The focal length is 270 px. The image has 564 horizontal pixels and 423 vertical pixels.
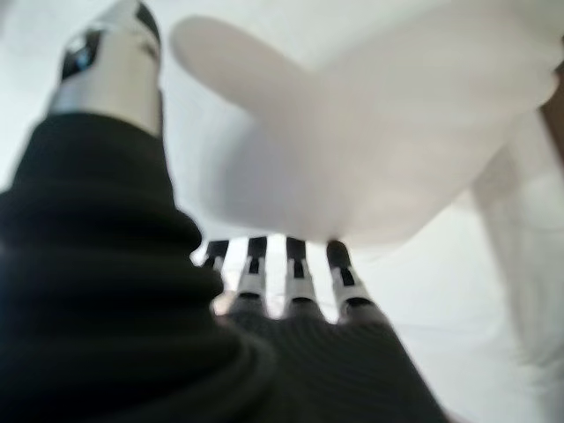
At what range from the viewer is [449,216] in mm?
318

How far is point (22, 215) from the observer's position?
56 millimetres

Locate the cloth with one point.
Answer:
(370, 132)
